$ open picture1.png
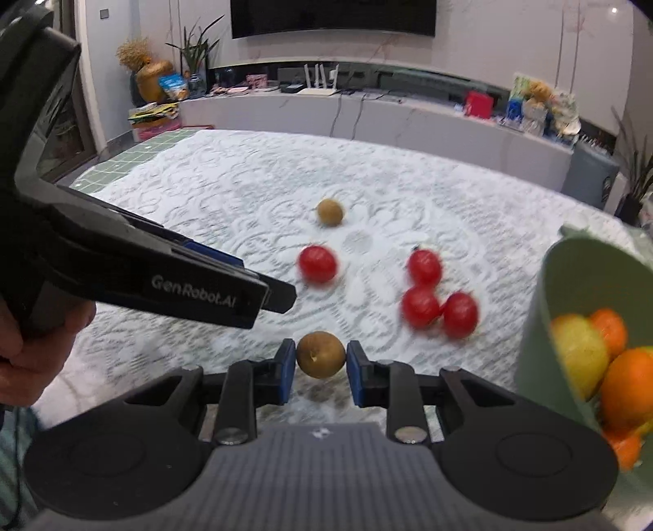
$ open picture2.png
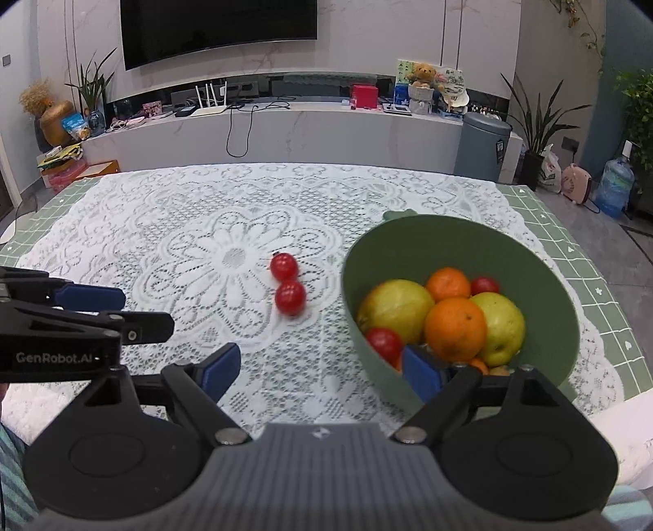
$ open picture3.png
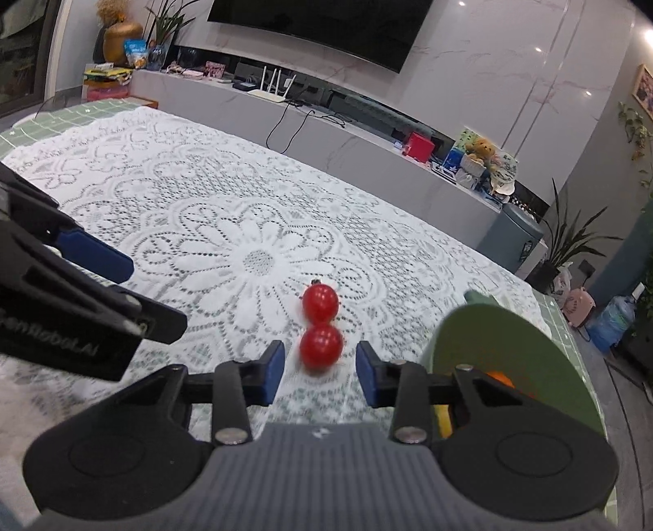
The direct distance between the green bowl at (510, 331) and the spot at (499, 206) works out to 154.3 cm.
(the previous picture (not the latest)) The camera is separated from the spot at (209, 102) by 153.2 cm.
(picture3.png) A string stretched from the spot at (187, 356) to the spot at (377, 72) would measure 172.3 cm.
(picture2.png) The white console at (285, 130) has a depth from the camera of 147.6 cm.
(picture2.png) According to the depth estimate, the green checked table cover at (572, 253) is 37.4 cm from the camera.
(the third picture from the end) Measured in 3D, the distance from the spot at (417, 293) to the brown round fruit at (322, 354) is 9.8 cm.
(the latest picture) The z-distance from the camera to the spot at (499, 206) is 145.0 cm.
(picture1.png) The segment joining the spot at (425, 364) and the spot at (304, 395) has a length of 8.1 cm.
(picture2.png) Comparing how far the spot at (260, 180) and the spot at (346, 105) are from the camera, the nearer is the spot at (260, 180).
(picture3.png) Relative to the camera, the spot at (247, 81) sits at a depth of 155.2 cm.
